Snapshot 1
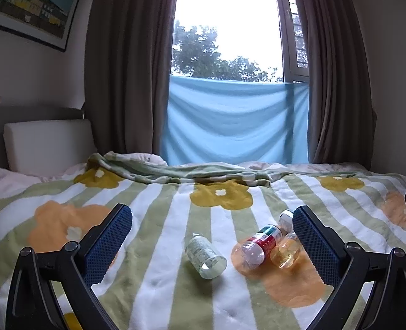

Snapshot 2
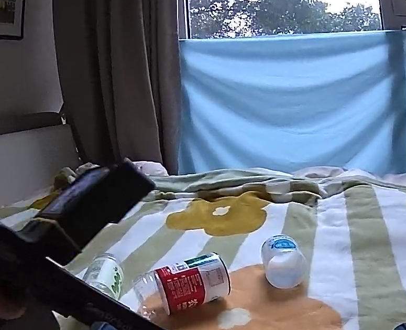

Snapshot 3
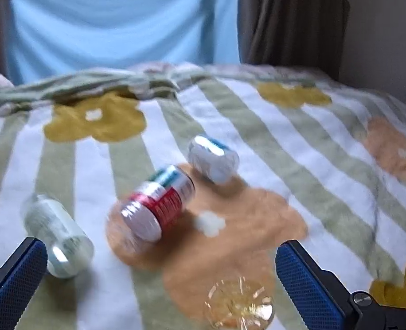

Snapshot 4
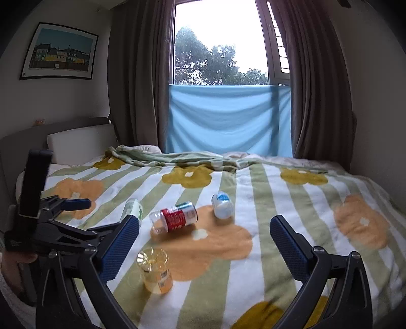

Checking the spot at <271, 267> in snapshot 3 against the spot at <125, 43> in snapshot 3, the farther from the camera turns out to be the spot at <125, 43> in snapshot 3.
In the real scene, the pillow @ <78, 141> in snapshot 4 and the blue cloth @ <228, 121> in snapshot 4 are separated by 1145 millimeters, point to point.
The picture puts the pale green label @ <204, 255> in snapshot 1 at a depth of 335 millimeters.
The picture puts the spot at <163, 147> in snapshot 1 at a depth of 1274 millimeters.
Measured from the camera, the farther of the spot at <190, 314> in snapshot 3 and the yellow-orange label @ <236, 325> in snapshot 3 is the spot at <190, 314> in snapshot 3.
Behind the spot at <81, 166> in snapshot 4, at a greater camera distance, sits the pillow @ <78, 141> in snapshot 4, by 124 millimeters.
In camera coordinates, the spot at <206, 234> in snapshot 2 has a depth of 645 millimeters.
